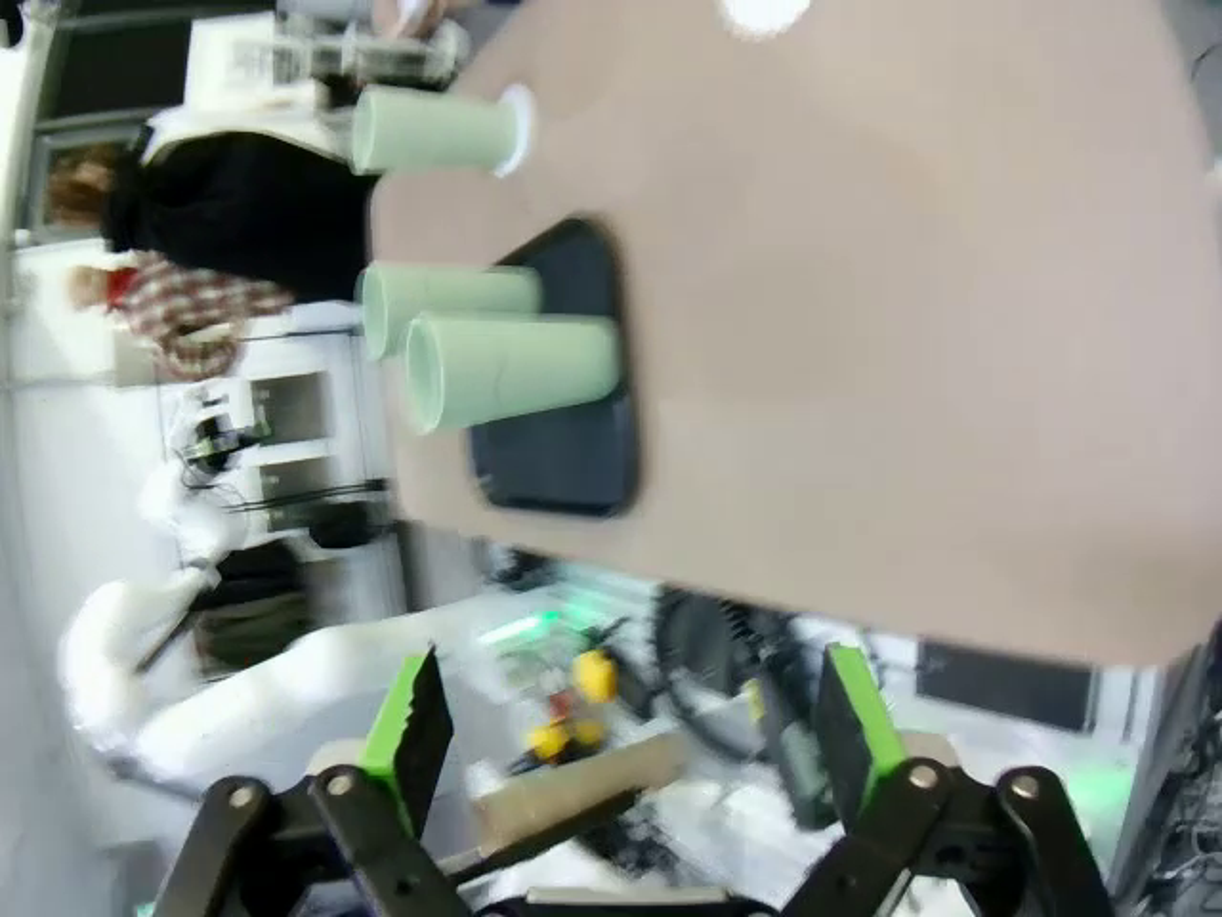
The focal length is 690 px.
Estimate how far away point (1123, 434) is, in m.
0.249
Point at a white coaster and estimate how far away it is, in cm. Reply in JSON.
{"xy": [516, 96], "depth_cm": 65.0}
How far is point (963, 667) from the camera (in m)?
0.470
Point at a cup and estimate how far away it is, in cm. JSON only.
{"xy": [478, 371], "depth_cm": 48.3}
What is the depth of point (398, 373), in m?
1.088
